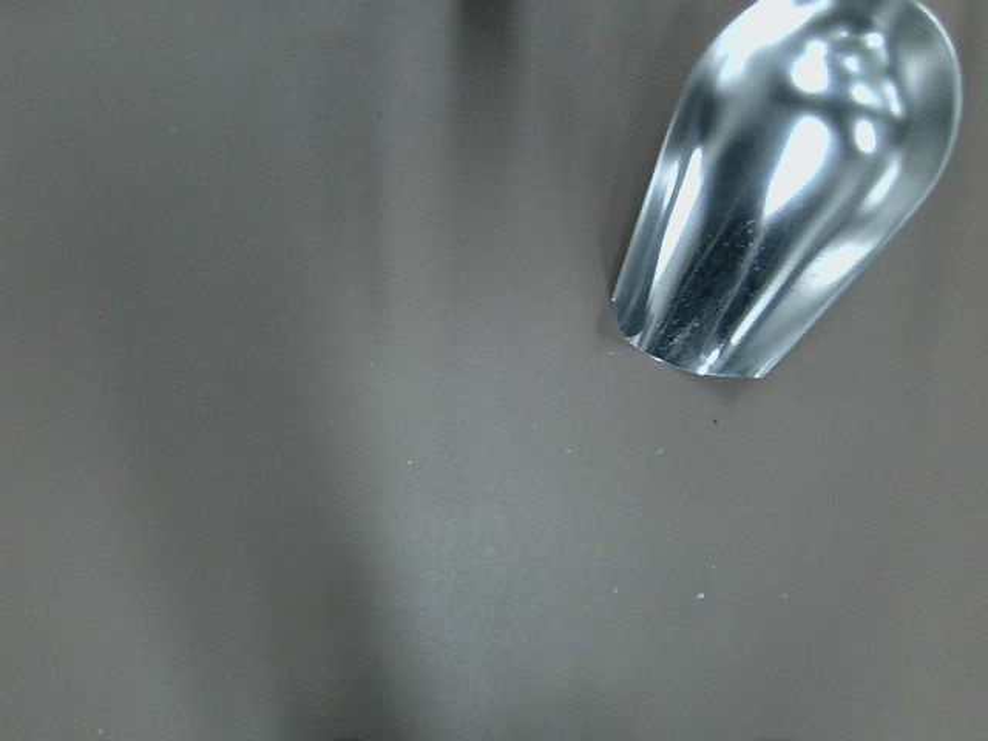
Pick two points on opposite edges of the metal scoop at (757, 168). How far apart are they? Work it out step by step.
Physical span ~ 9.6 cm
Edge pixels: (667, 135), (903, 223)
Span in pixels = sqrt((903 - 667)**2 + (223 - 135)**2) = 252 px
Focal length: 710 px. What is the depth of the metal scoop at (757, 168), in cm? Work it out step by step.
Depth = focal length * physical span / span in pixels = 710 * 9.6 / 252 = 27.0 cm
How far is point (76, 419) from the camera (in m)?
0.285
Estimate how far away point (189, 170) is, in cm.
27.3
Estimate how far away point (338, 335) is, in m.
0.288
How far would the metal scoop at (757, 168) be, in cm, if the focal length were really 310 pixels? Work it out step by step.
Depth = focal length * physical span / span in pixels = 310 * 9.6 / 252 = 11.8 cm
